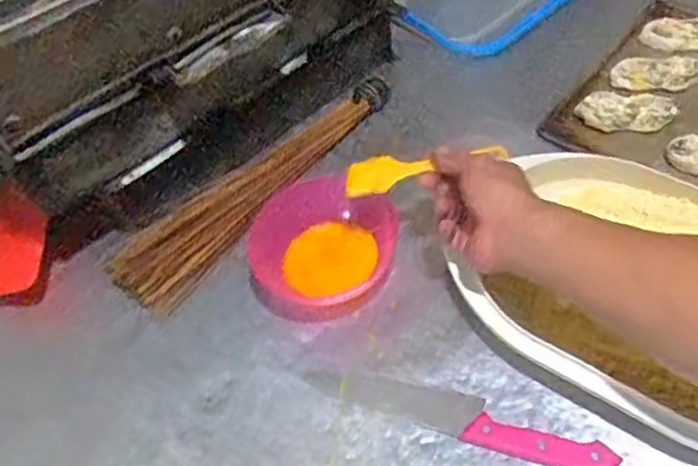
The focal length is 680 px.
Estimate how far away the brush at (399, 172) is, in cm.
62.8
